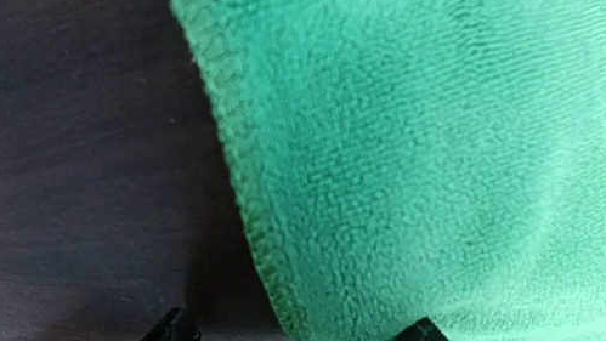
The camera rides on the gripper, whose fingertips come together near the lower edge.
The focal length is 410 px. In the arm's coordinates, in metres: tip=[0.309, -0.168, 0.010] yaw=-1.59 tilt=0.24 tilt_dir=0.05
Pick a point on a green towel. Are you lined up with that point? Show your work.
Green towel: at (431, 56)
Where the gripper would land: (293, 331)
Gap right in the picture ≈ 0.028 m
Gap up in the picture ≈ 0.068 m
Picture right, in the arm's axes = (cos(yaw), sin(yaw)) = (cos(-1.59), sin(-1.59)) = (-0.019, -1.000)
Picture up, in the arm's axes = (-sin(yaw), cos(yaw)) = (1.000, -0.019)
Move = gap right × picture right + gap up × picture up = 0.028 × (-0.019, -1.000) + 0.068 × (1.000, -0.019) = (0.067, -0.029) m
Goal = tip + move = (0.309, -0.168) + (0.067, -0.029) = (0.376, -0.197) m
Distance to move = √(0.067² + (-0.029)²) = 0.073 m
Lined up (within 0.02 m)? 0.073 ≥ 0.02, so no
